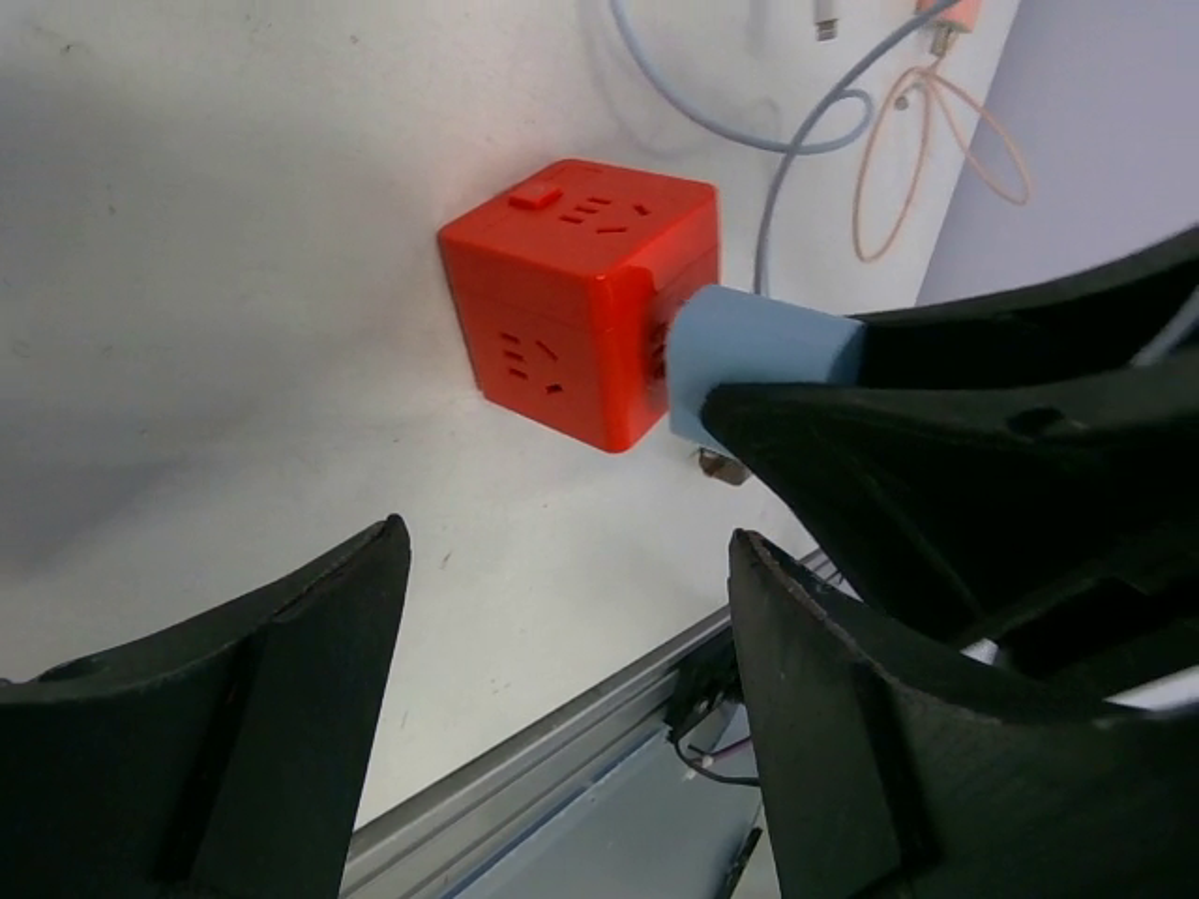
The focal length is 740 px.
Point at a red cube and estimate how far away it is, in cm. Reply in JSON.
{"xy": [572, 270], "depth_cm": 17.7}
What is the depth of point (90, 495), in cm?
15.6
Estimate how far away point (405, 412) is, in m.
0.220
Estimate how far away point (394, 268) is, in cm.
19.8
